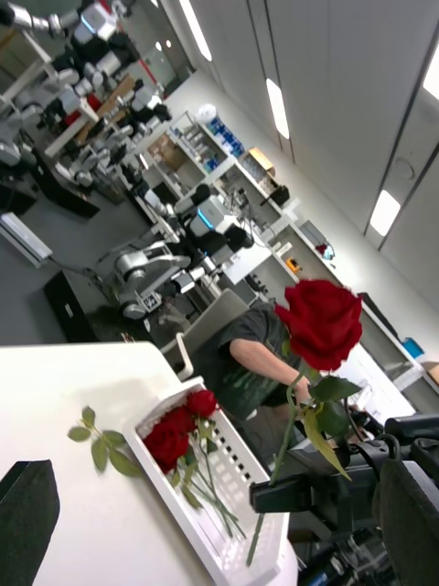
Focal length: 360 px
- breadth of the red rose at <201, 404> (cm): 6.8
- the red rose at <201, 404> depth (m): 0.826
